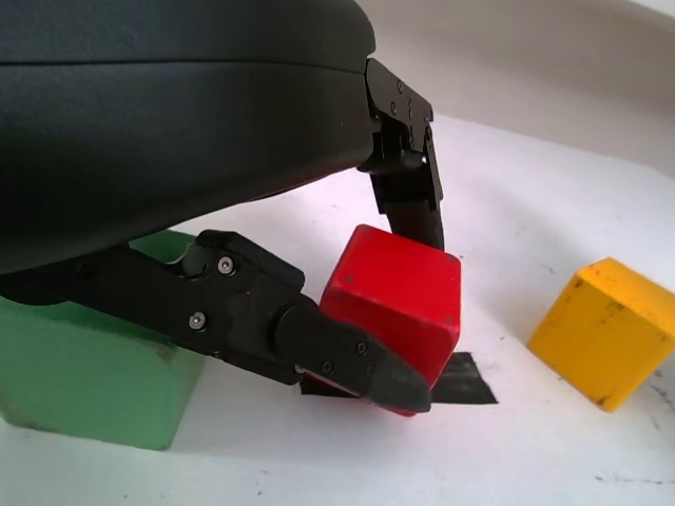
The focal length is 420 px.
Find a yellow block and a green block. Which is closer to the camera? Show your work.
Yellow block: at (605, 334), depth: about 17.6 cm
Green block: at (143, 376), depth: about 10.5 cm
Comparison: 10.5 < 17.6
Closer to the camera: green block
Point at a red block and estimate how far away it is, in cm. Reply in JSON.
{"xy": [416, 318], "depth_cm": 11.7}
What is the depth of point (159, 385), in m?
0.11
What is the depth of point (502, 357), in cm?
19.8
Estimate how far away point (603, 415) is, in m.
0.18
